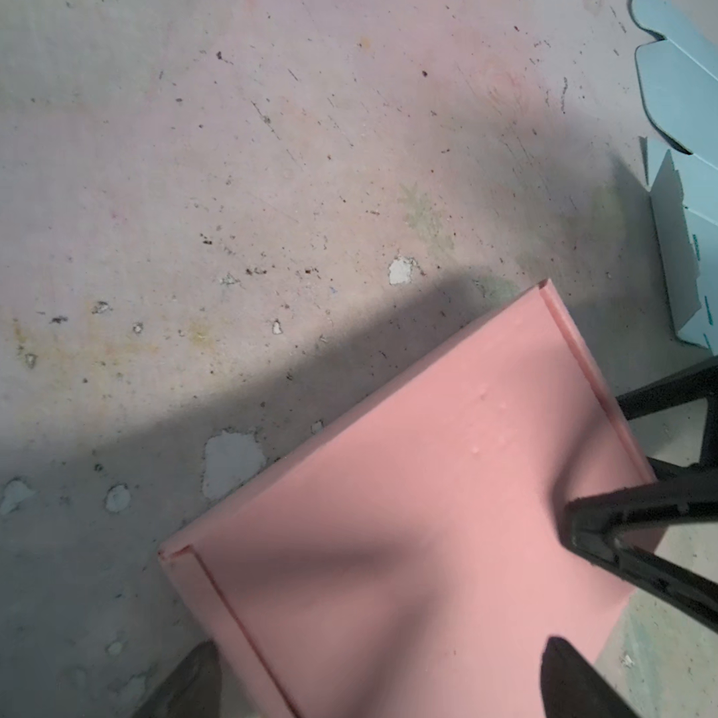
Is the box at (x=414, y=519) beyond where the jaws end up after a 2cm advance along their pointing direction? Yes.
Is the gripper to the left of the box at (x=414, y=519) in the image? Yes.
